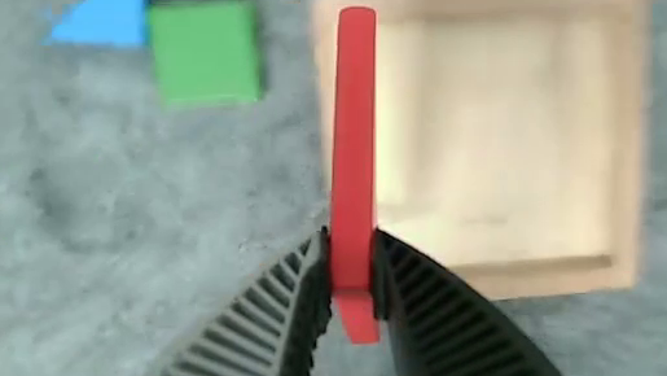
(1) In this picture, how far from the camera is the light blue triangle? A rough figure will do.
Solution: ~19 centimeters.
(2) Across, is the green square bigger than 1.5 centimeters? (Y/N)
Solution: Y.
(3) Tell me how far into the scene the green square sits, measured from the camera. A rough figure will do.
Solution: ~19 centimeters.
